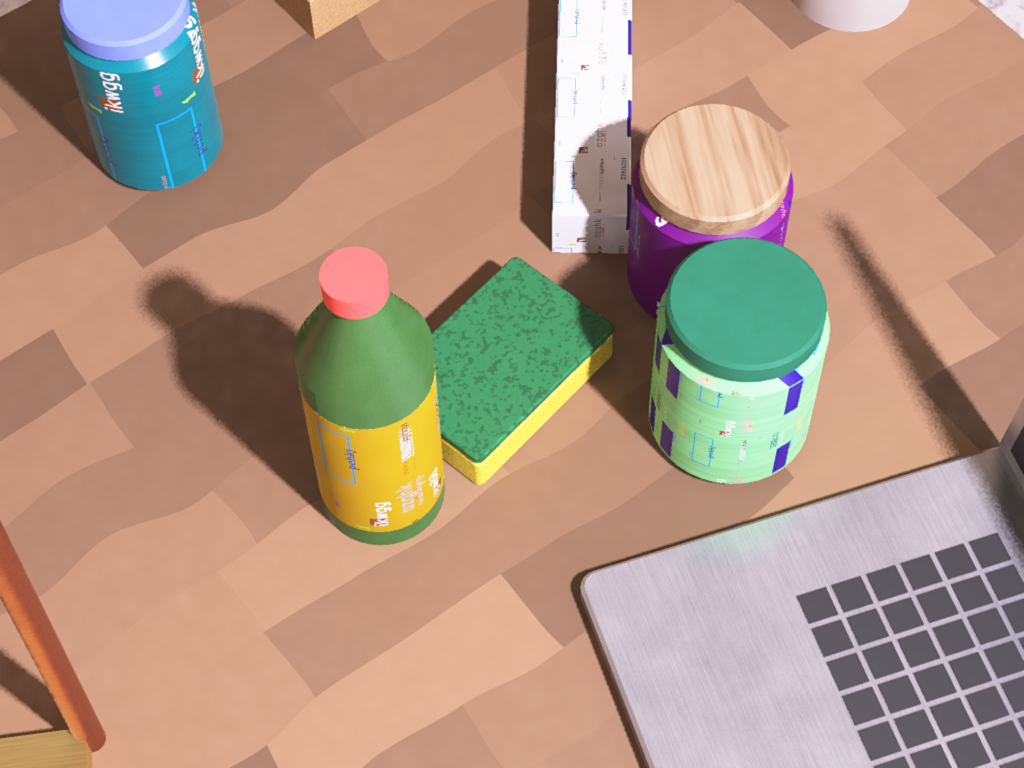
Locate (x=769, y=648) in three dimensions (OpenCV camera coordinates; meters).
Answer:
(0.128, 0.131, 0.986)

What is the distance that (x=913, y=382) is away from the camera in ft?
3.544

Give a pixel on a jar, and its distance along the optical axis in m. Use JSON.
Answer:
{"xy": [703, 191], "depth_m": 1.017}

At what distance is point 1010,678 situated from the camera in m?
0.976

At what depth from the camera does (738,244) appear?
0.990 m

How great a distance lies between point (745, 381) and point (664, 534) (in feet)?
0.367

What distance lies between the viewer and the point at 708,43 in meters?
1.209

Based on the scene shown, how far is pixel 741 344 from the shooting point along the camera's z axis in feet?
3.146

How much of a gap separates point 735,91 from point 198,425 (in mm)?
380

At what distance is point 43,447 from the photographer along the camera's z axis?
3.495ft

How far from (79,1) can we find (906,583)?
53.0 centimetres

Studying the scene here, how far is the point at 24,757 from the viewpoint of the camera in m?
0.957

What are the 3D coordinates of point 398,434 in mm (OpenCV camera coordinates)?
(-54, 24, 943)

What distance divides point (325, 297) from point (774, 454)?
272mm

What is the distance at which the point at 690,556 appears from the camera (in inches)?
39.88

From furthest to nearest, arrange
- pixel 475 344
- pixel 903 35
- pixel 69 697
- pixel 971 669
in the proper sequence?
pixel 903 35 → pixel 475 344 → pixel 971 669 → pixel 69 697

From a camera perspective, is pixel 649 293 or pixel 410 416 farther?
pixel 649 293

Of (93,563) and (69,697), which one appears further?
(93,563)
